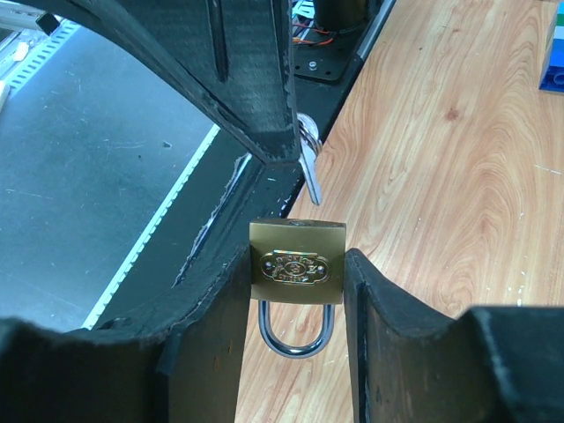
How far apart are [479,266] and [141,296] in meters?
0.30

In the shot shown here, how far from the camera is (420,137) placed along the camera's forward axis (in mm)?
373

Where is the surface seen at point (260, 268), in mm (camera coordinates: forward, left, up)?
(139, 7, -21)

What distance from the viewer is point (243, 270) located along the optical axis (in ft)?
0.41

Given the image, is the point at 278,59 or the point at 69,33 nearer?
the point at 278,59

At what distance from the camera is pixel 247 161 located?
0.41 meters

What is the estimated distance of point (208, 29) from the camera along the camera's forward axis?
122mm

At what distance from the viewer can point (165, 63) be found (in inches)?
4.69

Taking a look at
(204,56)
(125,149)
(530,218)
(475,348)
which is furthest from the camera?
(125,149)

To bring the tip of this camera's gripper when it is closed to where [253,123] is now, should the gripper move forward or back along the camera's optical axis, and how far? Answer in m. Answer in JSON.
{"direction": "back", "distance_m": 0.021}

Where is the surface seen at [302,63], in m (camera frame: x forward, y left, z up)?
(0.455, -0.026, 0.179)

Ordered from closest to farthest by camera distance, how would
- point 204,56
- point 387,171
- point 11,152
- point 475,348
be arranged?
1. point 475,348
2. point 204,56
3. point 387,171
4. point 11,152

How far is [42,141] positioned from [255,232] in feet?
1.60

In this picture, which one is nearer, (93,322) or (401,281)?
(401,281)

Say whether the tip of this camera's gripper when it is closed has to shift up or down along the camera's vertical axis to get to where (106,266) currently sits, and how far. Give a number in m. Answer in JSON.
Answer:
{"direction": "down", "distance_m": 0.038}

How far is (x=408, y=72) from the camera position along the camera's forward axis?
0.42 m

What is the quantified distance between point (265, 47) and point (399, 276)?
242mm

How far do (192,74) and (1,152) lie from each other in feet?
1.71

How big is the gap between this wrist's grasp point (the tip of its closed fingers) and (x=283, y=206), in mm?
227

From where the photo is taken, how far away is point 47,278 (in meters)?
0.40

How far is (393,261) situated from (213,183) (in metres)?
0.20

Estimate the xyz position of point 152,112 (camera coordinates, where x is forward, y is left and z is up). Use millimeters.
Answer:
(486, 161, 124)

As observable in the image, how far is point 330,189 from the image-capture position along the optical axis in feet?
1.22

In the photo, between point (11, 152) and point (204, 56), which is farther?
point (11, 152)

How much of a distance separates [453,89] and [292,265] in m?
0.36

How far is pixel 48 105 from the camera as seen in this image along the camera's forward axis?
0.55 meters

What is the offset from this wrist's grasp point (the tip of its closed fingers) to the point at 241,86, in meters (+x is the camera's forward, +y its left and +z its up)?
(-0.024, 0.020, 0.058)
